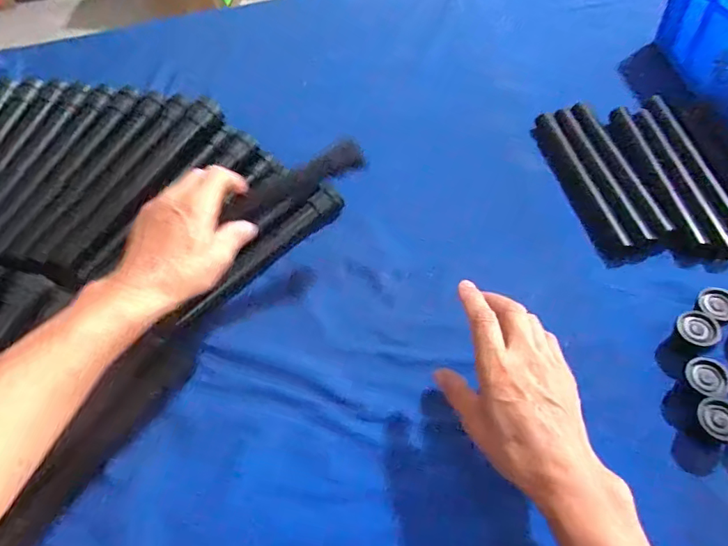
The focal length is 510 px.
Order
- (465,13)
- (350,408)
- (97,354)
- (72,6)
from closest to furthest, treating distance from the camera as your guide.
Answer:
1. (97,354)
2. (350,408)
3. (465,13)
4. (72,6)

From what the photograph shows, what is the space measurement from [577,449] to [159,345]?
404 mm

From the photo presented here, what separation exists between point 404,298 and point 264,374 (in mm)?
164

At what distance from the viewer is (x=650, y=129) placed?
1.883 feet

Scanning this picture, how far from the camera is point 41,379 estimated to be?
1.167 ft

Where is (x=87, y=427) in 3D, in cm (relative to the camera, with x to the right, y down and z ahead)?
(-25.6, 14.4, 49.5)

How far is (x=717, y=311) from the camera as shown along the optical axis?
0.440 metres

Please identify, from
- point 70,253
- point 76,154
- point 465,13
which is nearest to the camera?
point 70,253

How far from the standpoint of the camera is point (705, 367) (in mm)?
417

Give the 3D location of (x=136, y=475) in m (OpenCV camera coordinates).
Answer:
(-0.208, 0.186, 0.485)

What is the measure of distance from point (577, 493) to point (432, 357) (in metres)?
0.204

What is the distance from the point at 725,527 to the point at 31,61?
1.103 m

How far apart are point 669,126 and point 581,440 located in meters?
0.420

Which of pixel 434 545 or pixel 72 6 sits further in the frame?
pixel 72 6

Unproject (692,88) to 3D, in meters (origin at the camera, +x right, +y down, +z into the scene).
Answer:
(0.409, -0.230, 0.608)

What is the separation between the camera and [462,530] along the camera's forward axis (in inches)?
16.16

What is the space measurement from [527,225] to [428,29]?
1.337ft

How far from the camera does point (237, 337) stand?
0.545m

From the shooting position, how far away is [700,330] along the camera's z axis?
43.4 centimetres

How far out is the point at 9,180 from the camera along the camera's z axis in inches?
25.02

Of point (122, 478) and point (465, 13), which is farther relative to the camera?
point (465, 13)

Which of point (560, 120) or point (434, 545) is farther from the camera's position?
point (560, 120)

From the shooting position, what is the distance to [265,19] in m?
0.863
